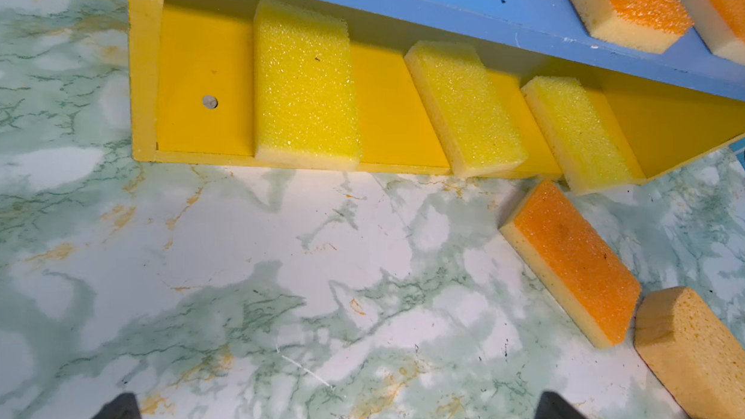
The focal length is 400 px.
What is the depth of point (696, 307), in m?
0.345
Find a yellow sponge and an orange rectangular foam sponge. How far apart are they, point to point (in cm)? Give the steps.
Yellow sponge: at (304, 76), depth ≈ 27.6 cm
Orange rectangular foam sponge: at (548, 231), depth ≈ 33.2 cm
Difference in the image plane ≈ 22.3 cm
Depth difference = 33.2 - 27.6 = 5.6 cm
Straight-line distance = sqrt(difference in the image plane^2 + depth difference^2) = sqrt(22.3^2 + 5.6^2) = 23.0 cm
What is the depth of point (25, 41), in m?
0.242
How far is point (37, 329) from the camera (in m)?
0.189
